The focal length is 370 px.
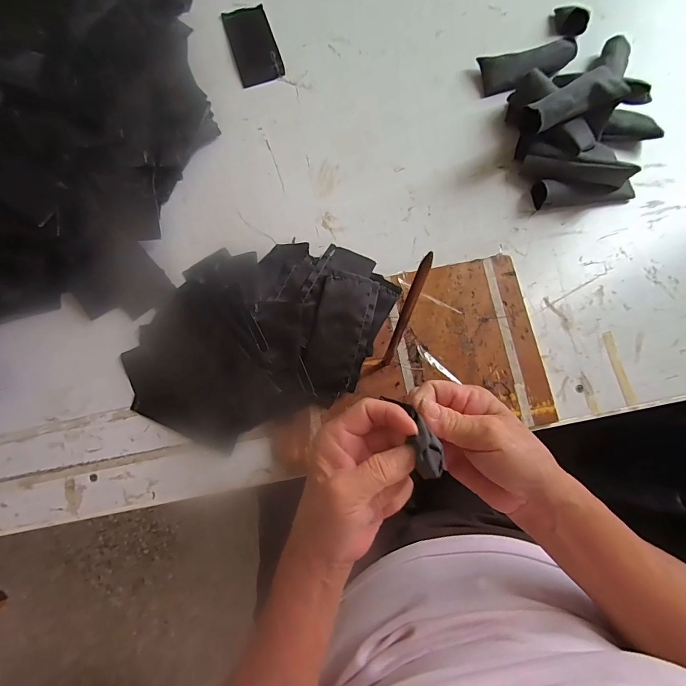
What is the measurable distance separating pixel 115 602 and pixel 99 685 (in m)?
0.219

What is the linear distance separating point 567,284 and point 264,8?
0.514 meters

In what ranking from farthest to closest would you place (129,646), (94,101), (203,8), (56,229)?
(129,646) > (203,8) > (94,101) > (56,229)

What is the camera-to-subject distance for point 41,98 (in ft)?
1.217

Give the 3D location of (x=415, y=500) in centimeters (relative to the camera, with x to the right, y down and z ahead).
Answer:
(9.5, 20.8, 48.9)

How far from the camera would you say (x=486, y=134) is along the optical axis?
43.6 centimetres

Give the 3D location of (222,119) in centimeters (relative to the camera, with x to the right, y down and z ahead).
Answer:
(-14.3, -26.7, 43.8)

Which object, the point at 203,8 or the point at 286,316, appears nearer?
the point at 286,316

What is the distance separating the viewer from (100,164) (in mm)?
379

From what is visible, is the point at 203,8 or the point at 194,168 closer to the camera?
the point at 194,168

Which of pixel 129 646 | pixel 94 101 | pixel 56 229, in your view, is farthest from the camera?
pixel 129 646

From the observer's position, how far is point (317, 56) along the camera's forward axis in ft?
1.517

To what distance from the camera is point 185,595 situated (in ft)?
3.470

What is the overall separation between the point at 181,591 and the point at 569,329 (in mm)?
1212

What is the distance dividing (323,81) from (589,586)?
56.8 centimetres

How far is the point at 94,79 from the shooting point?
0.393 meters

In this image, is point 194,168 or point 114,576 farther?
point 114,576

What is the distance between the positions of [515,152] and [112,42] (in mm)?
469

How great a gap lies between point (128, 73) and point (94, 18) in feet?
0.207

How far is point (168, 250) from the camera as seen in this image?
0.411m

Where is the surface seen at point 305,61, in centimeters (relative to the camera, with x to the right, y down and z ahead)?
(-4.7, -35.3, 46.2)

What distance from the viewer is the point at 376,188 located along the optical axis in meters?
0.427

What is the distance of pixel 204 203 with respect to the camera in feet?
1.394
